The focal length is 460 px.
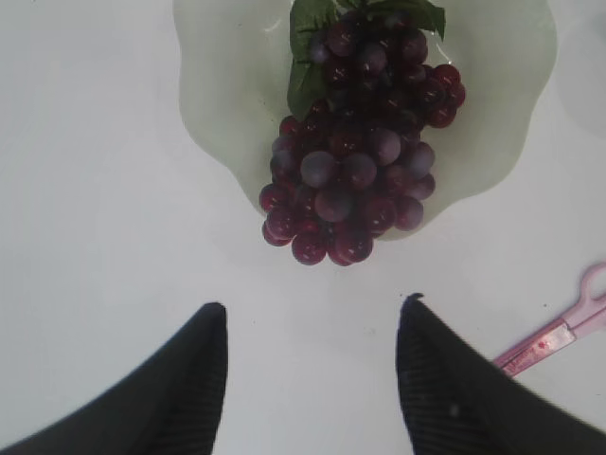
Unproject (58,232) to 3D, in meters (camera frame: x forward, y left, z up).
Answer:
(0.339, 0.177, -0.015)

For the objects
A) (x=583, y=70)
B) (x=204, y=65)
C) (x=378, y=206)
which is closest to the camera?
(x=378, y=206)

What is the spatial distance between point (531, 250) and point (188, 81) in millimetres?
255

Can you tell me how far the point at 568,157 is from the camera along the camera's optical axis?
0.322m

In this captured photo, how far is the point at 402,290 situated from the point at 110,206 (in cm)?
21.8

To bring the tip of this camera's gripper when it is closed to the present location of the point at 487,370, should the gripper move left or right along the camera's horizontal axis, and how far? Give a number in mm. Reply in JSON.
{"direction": "right", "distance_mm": 31}

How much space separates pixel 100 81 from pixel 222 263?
15.3cm

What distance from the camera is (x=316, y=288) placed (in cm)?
33.6

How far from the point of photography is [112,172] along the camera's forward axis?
1.094 feet

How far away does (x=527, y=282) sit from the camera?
33.1 centimetres

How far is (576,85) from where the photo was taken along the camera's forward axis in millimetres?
318

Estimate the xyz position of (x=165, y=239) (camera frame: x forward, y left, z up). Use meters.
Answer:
(0.336, 0.100, -0.019)

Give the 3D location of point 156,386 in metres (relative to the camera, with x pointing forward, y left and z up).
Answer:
(0.080, 0.025, -0.030)

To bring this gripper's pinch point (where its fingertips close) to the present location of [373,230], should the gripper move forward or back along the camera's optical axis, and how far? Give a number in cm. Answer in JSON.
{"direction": "forward", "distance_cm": 10.4}

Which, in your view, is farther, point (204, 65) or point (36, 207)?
point (36, 207)

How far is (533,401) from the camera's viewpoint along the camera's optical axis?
2.99 inches

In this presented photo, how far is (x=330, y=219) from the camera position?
0.730ft

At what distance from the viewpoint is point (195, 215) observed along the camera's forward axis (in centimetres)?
33.4

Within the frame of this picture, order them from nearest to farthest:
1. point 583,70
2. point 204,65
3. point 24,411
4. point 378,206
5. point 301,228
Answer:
point 378,206 → point 301,228 → point 204,65 → point 583,70 → point 24,411

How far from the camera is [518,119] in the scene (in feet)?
0.893

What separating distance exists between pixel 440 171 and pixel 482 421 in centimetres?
23.7

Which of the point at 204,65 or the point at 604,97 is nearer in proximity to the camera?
the point at 204,65

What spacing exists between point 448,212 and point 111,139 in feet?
0.798

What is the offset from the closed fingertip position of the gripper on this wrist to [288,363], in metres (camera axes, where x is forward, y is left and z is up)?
(0.221, 0.013, -0.079)

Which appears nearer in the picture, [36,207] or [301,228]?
[301,228]

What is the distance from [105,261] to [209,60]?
0.538 feet

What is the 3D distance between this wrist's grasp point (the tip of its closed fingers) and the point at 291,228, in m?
0.121
